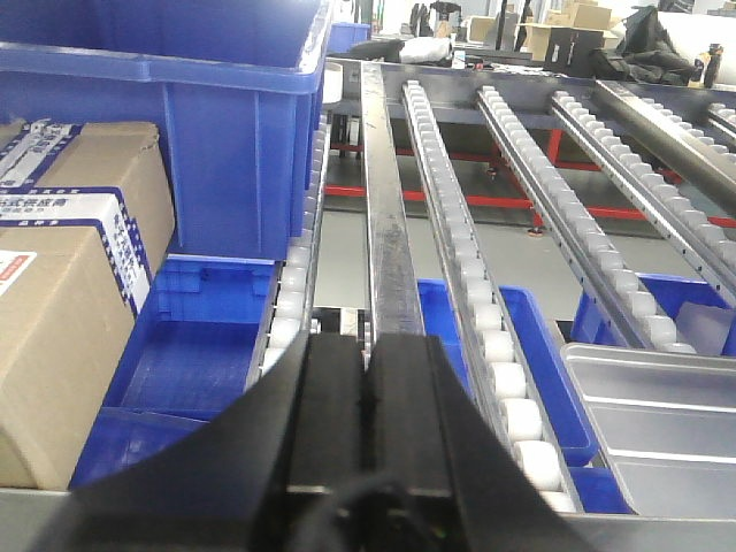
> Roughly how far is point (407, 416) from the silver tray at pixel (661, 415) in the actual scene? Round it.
0.38 meters
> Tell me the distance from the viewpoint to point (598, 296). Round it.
The camera is 0.57 meters from point (598, 296).
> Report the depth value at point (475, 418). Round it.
Somewhere near 0.09 meters.
